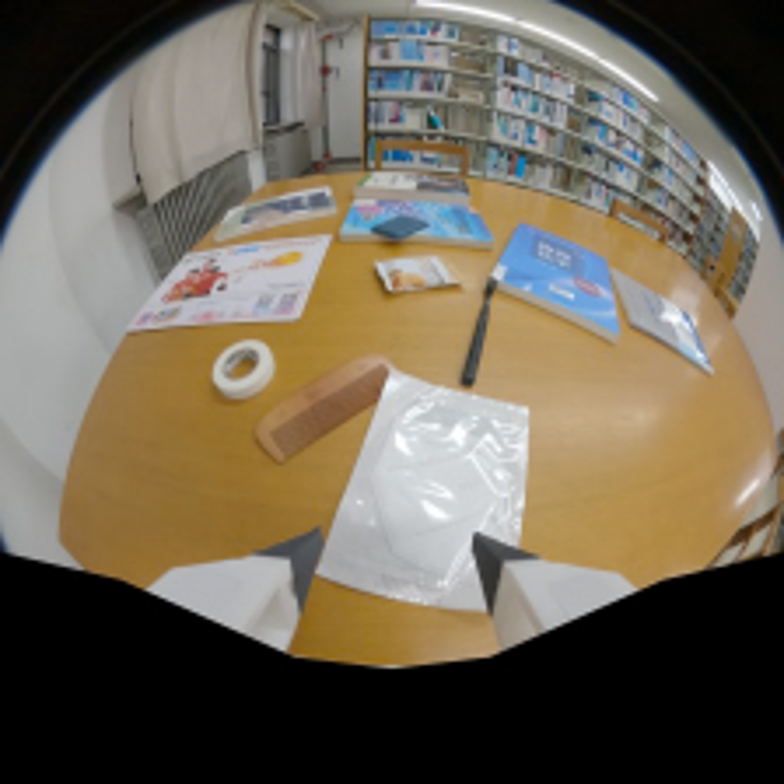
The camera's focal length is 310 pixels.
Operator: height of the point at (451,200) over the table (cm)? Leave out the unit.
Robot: 1.9
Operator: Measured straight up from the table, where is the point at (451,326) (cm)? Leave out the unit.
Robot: 0.0
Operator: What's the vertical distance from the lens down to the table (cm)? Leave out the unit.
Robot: 22.3
